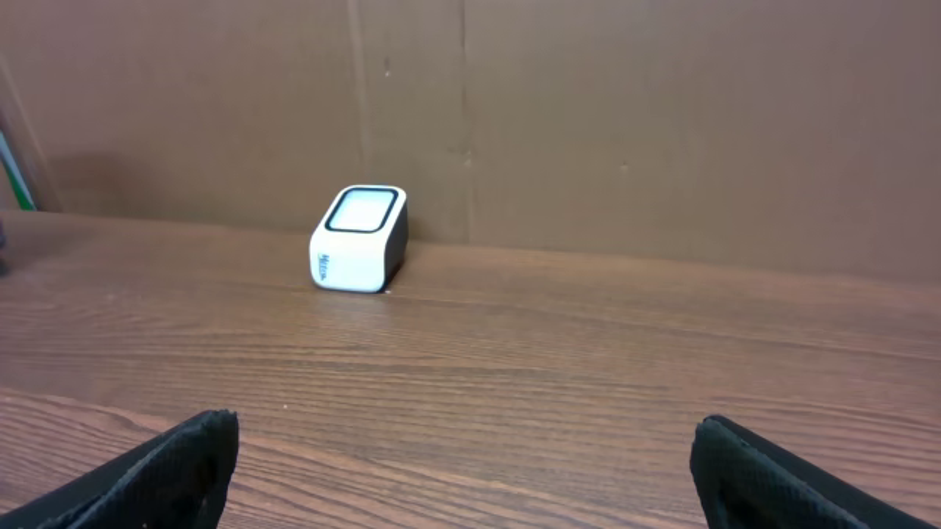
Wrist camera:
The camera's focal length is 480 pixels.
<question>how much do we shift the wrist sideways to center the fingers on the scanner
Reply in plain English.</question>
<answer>Probably 118 mm left.</answer>
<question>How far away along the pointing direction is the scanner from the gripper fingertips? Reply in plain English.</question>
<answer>414 mm along the approach axis.</answer>
